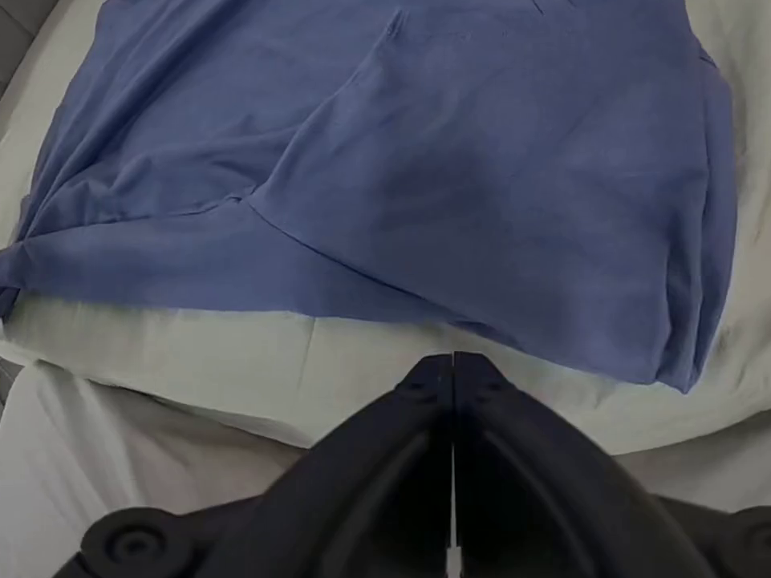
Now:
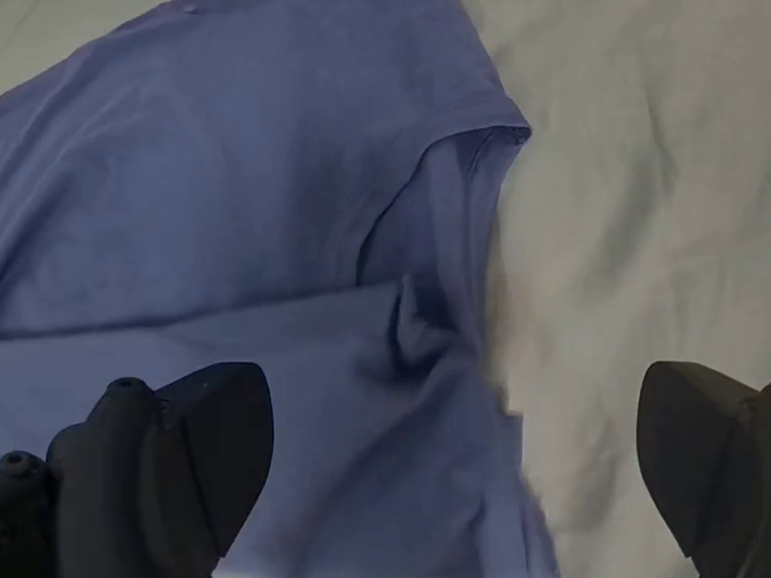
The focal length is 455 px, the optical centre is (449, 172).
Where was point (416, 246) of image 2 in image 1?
out of view
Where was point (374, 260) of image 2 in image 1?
out of view
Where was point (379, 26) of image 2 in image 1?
out of view
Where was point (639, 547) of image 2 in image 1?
out of view
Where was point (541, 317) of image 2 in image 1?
out of view
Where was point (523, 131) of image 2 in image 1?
out of view
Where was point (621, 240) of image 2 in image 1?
out of view
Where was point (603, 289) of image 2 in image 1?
out of view
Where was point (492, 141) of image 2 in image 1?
out of view
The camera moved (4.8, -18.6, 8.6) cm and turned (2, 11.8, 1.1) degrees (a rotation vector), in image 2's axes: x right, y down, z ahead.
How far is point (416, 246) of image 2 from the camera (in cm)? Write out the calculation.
Same point in image 1: out of view, so can't triangulate
Estimated depth ≈ 20.1 cm
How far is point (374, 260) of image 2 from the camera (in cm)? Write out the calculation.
Same point in image 1: out of view, so can't triangulate
Estimated depth ≈ 20.3 cm
